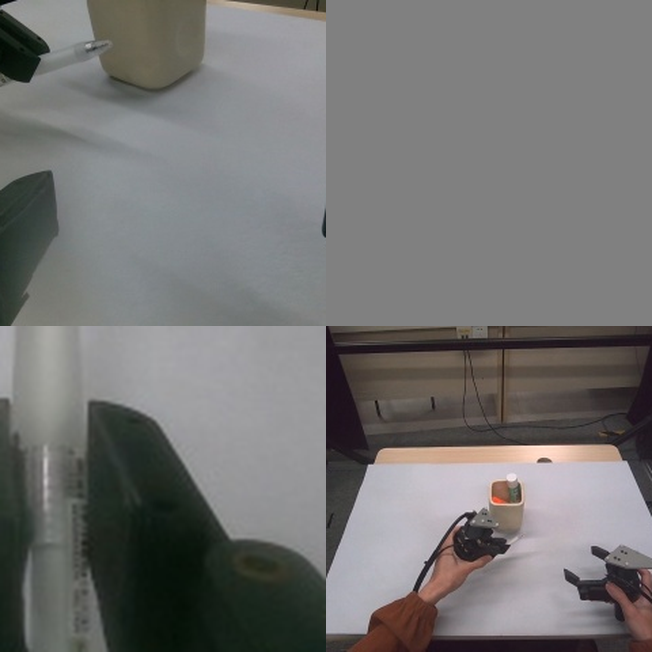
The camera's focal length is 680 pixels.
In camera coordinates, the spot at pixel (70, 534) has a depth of 0.089 metres.
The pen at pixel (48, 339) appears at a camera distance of 0.090 metres.
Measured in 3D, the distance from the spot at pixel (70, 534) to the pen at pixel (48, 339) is 0.026 metres.
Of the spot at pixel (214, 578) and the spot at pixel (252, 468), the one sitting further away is the spot at pixel (252, 468).
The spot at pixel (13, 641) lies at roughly 0.078 metres from the camera.
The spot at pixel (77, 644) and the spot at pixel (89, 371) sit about 0.106 metres from each other.
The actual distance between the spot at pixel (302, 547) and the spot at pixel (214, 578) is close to 0.109 metres.
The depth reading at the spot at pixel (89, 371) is 0.181 metres.
